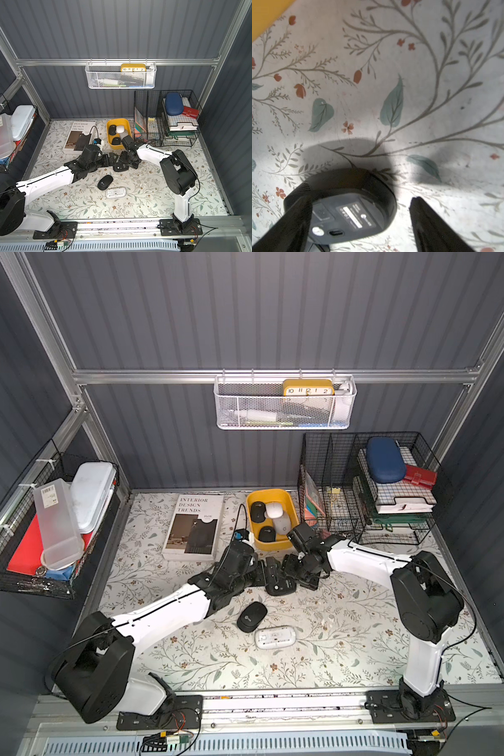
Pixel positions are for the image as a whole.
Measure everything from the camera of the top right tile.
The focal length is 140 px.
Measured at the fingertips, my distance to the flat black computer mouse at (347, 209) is 17mm.
